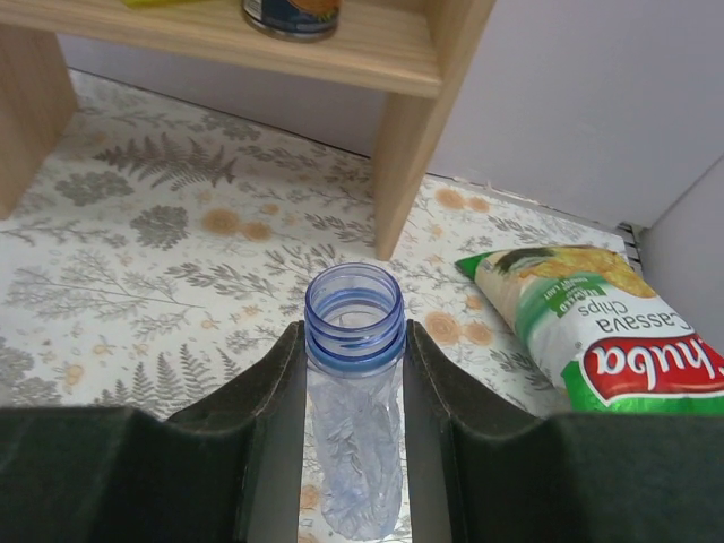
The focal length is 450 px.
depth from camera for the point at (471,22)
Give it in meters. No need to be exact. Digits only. 0.29
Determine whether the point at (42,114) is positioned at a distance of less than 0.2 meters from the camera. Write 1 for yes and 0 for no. 0
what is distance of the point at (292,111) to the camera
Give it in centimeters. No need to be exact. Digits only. 59
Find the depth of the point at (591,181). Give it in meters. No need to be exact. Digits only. 0.61
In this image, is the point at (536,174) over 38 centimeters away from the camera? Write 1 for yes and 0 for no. 1
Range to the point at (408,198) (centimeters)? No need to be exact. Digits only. 42
